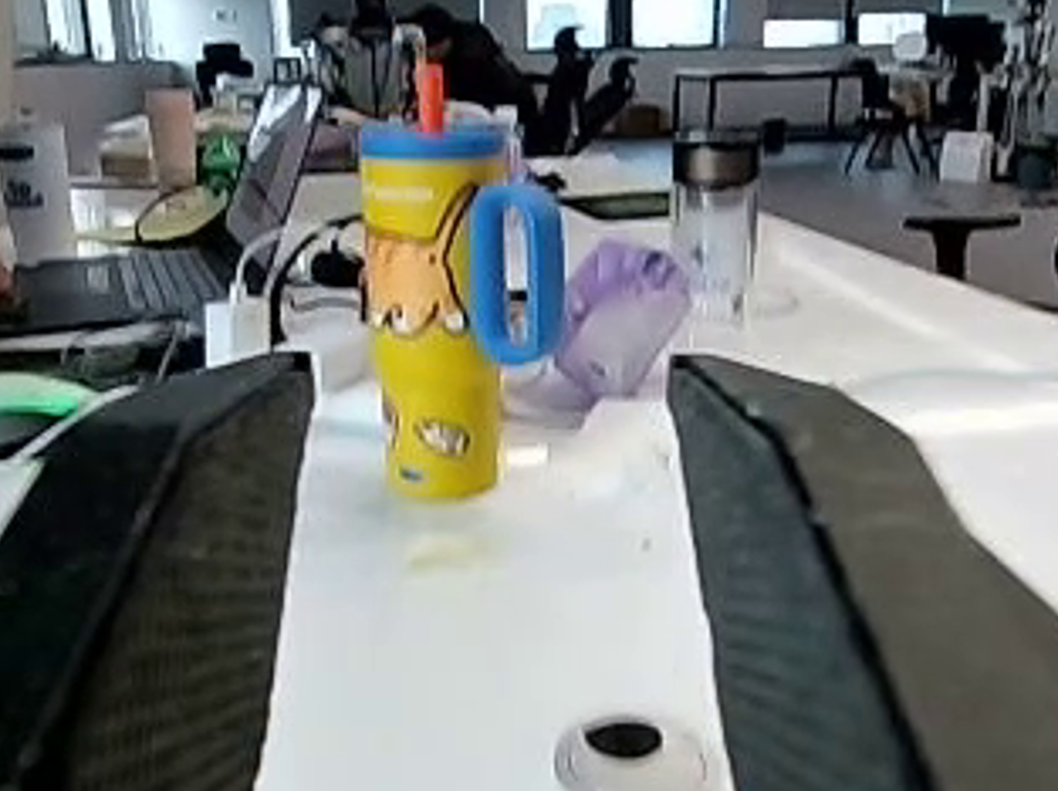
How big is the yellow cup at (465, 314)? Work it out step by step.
True span: about 21.1 cm
Edge pixels: (459, 127), (472, 492)
Span in the image = sqrt((472 - 459)^2 + (492 - 127)^2) = 365 px
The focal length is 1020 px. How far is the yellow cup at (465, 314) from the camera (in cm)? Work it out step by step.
Distance from the camera = focal length * true span / span in the image = 1020 * 21.1 / 365 = 59.0 cm
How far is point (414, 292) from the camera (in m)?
0.57
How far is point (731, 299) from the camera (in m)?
0.77
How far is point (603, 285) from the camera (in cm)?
75.3
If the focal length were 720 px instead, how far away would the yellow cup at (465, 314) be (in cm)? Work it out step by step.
Distance from the camera = focal length * true span / span in the image = 720 * 21.1 / 365 = 41.6 cm
